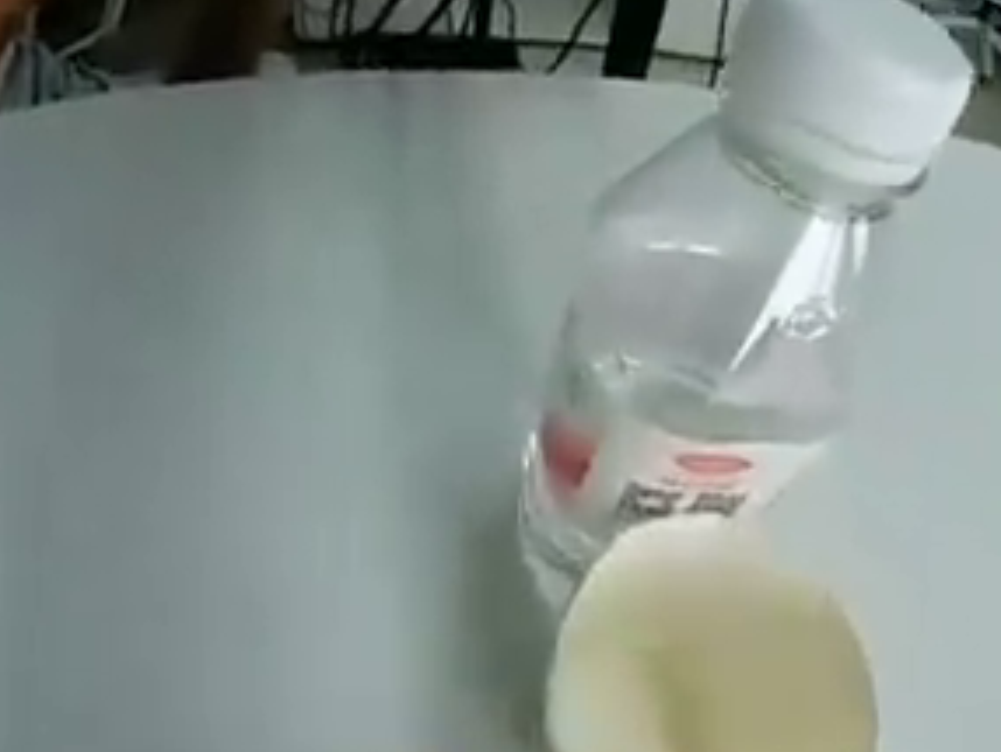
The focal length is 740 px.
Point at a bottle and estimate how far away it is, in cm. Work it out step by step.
Position in the image: (691, 396)
Endpoints: (592, 247), (843, 345)
Size in pixels = √((843 - 592)² + (345 - 247)²) = 269 px
Physical size ≈ 4.6 cm
Distance from the camera = focal length · physical size / size in pixels = 740 · 4.6 / 269 = 12.7 cm
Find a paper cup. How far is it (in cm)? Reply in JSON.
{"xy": [705, 659], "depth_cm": 13.7}
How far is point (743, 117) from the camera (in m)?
0.091
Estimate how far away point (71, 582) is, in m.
0.195
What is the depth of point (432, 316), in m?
0.265
